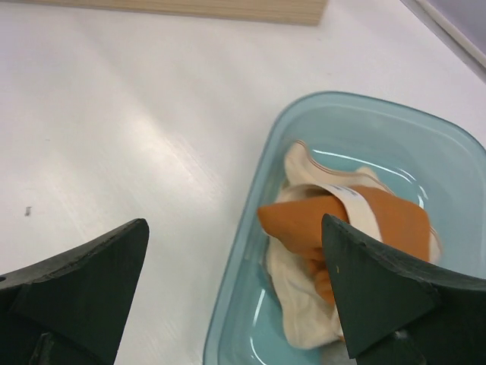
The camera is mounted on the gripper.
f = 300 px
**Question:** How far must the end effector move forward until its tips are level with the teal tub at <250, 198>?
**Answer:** 10.9 centimetres

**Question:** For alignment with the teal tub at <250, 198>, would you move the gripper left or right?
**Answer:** Right

